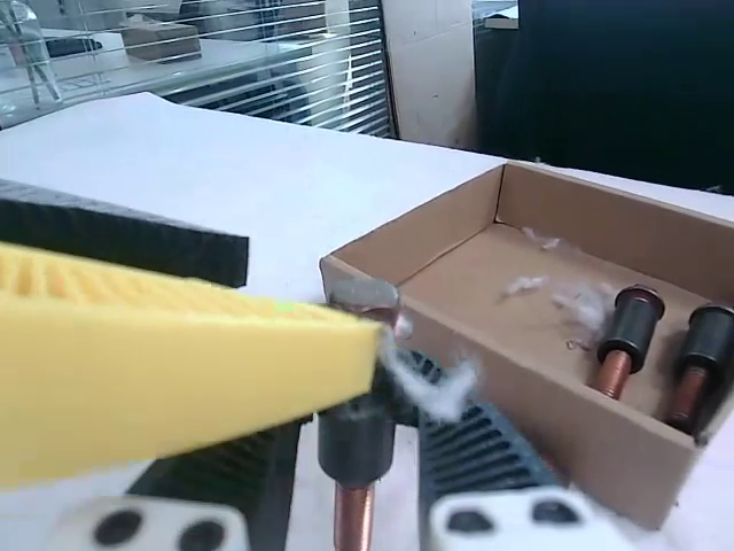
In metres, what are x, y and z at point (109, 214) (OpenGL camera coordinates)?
(-0.051, 0.012, -0.100)

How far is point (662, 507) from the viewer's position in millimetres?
165

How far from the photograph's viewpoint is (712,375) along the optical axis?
209 millimetres

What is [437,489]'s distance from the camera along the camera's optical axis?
83 mm

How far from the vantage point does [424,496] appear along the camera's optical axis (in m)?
0.084

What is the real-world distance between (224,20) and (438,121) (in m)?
0.613

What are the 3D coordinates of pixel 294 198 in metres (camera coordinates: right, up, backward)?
(-0.062, 0.059, -0.390)

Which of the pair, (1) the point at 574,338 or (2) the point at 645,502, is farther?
(1) the point at 574,338

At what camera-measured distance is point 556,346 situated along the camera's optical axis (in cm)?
24.1

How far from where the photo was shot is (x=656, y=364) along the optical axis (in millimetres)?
227

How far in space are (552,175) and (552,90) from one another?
0.351 metres

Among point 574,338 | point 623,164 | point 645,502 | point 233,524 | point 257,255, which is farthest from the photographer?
point 623,164

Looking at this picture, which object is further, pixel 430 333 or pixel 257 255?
pixel 257 255

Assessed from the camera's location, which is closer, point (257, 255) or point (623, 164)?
point (257, 255)

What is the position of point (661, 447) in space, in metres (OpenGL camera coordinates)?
(0.085, -0.051, -0.155)

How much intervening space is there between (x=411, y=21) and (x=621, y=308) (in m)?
1.190

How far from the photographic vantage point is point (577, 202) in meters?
0.301

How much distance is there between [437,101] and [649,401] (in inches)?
52.45

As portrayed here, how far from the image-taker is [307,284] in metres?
0.293

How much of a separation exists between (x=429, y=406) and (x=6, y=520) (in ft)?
0.555

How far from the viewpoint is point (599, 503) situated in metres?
0.180

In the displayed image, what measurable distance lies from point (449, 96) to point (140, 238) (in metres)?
1.470

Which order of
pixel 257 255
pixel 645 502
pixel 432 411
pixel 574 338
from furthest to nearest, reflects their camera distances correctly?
pixel 257 255, pixel 574 338, pixel 645 502, pixel 432 411
